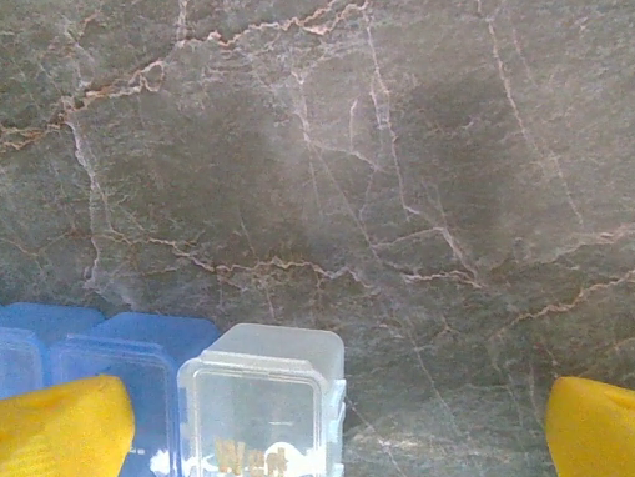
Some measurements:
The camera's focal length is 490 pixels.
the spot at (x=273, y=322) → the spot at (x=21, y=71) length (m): 0.08
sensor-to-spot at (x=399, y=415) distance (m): 0.11
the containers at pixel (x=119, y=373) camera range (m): 0.10
